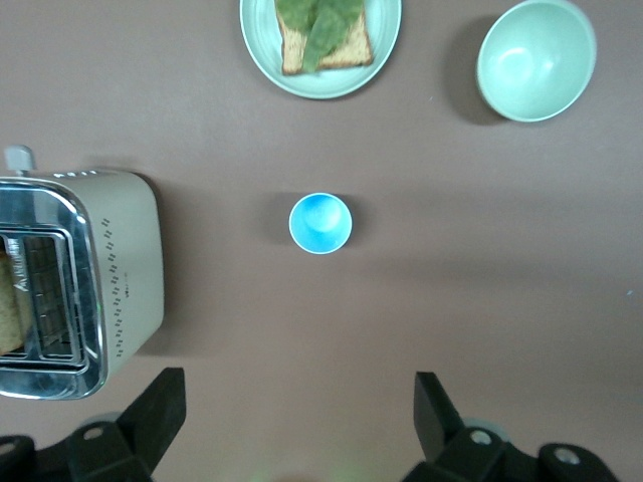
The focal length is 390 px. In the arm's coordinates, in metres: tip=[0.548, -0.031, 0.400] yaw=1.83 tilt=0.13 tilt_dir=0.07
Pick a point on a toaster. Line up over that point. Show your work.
Toaster: at (81, 303)
Going straight down, the gripper lands at: (324, 230)
Error right in the picture ≈ -0.255 m
Error up in the picture ≈ -0.047 m
Picture right, in the arm's axes = (cos(yaw), sin(yaw)) = (cos(1.83), sin(1.83)) = (-0.256, 0.967)
Picture up, in the arm's axes = (-sin(yaw), cos(yaw)) = (-0.967, -0.256)
Move = error right × picture right + error up × picture up = -0.255 × (-0.256, 0.967) + (-0.047) × (-0.967, -0.256) = (0.111, -0.235) m
Goal = tip + move = (0.548, -0.031) + (0.111, -0.235) = (0.659, -0.266) m
Length of the move = √(0.111² + (-0.235)²) = 0.260 m
Already lined up (within 0.02 m)? 0.260 ≥ 0.02, so no
